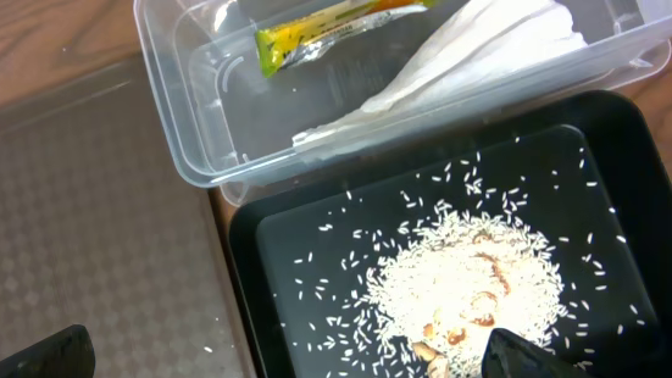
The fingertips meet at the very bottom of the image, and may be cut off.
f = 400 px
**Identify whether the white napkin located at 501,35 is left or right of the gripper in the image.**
right

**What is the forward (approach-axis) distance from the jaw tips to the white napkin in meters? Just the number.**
0.231

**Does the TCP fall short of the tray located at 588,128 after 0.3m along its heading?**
no

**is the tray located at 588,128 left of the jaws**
no

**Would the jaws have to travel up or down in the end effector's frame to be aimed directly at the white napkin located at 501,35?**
up

